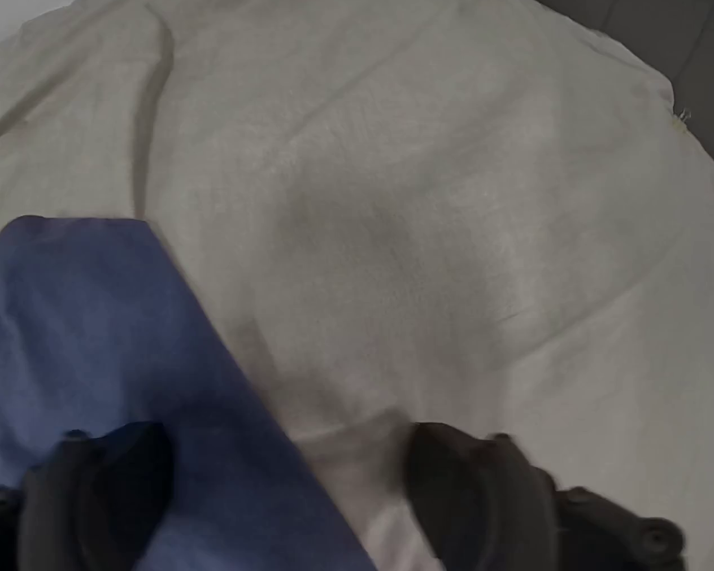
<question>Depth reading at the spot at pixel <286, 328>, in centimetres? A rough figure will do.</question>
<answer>10 cm</answer>
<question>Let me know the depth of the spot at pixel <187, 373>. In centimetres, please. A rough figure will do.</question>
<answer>9 cm</answer>
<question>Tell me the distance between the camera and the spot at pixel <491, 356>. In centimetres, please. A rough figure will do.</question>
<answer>11 cm</answer>
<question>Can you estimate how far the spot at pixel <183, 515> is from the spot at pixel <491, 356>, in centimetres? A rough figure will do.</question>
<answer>12 cm</answer>
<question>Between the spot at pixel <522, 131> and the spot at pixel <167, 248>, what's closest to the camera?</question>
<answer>the spot at pixel <167, 248></answer>
